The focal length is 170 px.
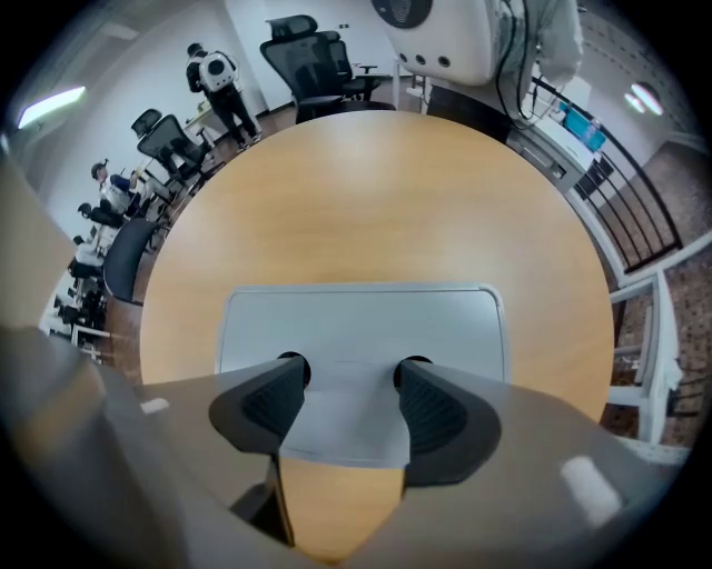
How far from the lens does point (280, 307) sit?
120 millimetres

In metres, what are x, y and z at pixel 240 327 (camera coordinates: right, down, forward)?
(-0.096, 0.039, 0.119)

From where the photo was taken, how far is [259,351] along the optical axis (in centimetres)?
11.3

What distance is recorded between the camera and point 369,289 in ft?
0.388

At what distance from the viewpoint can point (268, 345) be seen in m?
0.114

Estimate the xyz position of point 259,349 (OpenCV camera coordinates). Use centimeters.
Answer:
(-7.6, 5.4, 11.4)

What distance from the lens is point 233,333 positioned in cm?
11.8

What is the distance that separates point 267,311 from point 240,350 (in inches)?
1.65

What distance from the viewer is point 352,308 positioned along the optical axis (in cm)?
11.7

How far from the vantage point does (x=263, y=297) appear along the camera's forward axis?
0.403 ft

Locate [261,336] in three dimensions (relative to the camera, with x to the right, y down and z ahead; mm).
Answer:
(-74, 44, 116)

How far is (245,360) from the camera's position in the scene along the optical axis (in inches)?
4.41

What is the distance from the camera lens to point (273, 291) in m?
0.123
